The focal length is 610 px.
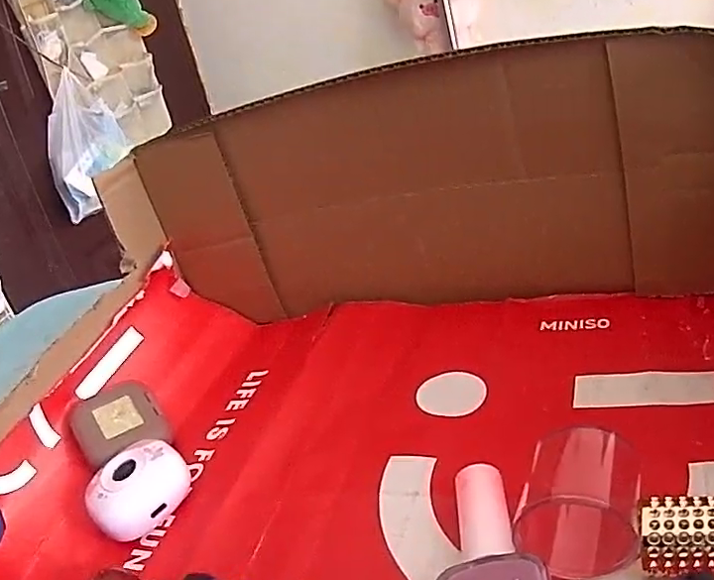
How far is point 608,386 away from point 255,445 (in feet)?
0.541

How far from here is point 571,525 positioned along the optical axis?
16.2cm

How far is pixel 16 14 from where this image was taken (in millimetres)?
1011

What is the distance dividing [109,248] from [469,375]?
3.780 ft

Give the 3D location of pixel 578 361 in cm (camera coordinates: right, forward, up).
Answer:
(10.3, 26.8, -3.2)

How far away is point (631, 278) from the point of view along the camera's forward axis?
0.292m

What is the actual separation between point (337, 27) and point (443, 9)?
304 mm

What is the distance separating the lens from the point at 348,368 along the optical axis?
311mm

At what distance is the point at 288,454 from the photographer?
265 mm

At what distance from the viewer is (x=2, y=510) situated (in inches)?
10.03

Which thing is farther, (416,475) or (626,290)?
(626,290)

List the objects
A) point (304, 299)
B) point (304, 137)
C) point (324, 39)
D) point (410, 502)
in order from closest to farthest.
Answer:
point (410, 502) → point (304, 137) → point (304, 299) → point (324, 39)

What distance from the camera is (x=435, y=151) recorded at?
0.986ft

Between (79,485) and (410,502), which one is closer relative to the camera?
(410,502)

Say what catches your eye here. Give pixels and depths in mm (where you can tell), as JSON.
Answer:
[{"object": "clear cup", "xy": [580, 505]}, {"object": "gold studded cap", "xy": [691, 534], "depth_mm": 144}]

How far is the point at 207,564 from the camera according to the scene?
8.66 inches

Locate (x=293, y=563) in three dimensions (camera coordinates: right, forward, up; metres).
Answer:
(-0.026, 0.208, -0.100)

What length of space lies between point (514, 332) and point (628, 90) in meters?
0.134
